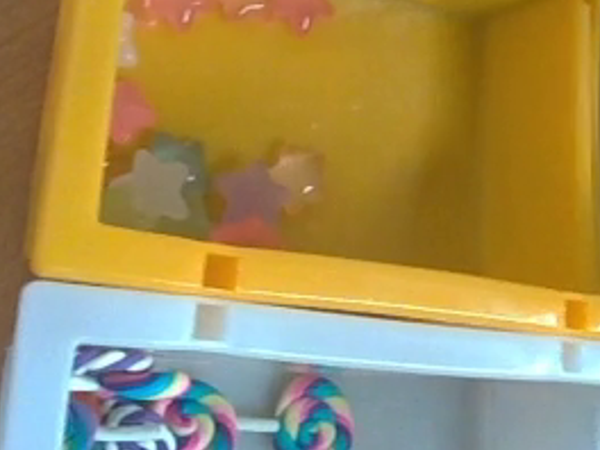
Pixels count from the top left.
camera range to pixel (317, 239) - 268 millimeters
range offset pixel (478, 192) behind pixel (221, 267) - 123 millimeters
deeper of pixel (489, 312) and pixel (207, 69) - Pixel (207, 69)
